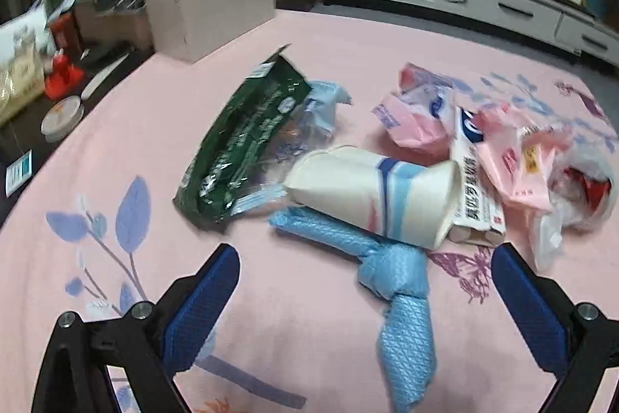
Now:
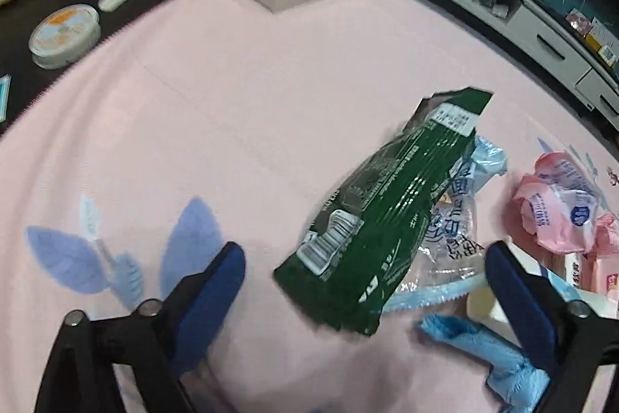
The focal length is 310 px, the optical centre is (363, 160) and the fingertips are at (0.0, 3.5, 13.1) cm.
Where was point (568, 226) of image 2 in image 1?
[428, 121]
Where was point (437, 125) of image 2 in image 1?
[252, 79]
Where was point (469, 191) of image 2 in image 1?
[314, 122]
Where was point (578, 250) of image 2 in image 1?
[441, 137]
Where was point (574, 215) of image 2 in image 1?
[434, 110]
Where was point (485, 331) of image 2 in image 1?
[309, 212]
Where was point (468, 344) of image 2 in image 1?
[301, 227]
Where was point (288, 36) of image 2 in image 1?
[202, 75]
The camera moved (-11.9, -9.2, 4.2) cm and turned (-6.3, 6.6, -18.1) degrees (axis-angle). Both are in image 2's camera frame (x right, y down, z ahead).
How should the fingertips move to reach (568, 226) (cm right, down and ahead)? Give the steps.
Match in image 1: (428, 121)
Lens distortion: too large to triangulate
Estimated depth ≈ 18.6 cm
Right of the camera ≈ 14.9 cm
Down from the camera ≈ 4.8 cm
From the fingertips = (right, down, depth) − fingertips = (14.9, 4.8, 18.6) − (0.0, 3.5, 13.1) = (14.9, 1.3, 5.5) cm
Between the fingers? no
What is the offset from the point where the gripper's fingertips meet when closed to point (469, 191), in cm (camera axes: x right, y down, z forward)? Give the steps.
Match in image 1: (314, 122)
Lens distortion: small
Corrected for the turn = (314, 122) rotated by (6.3, -6.6, 18.1) degrees = (296, 66)
Disparity in x = 296 − 469 = -173 px
Pixels from centre = 296 − 363 = -67 px
Depth = (focal length × move right − pixels from centre × move ahead) / disparity = (310 × (-11.9) − (-67) × 4.2) / (-173) = (-3689 − (-281.4)) / (-173) = -3407.6 / (-173) = 19.7 cm
Right of the camera ≈ 7.0 cm
Down from the camera ≈ 2.1 cm
From the fingertips = (right, down, depth) − fingertips = (7.0, 2.1, 19.7) − (0.0, 3.5, 13.1) = (7.0, -1.4, 6.6) cm
Between the fingers? no
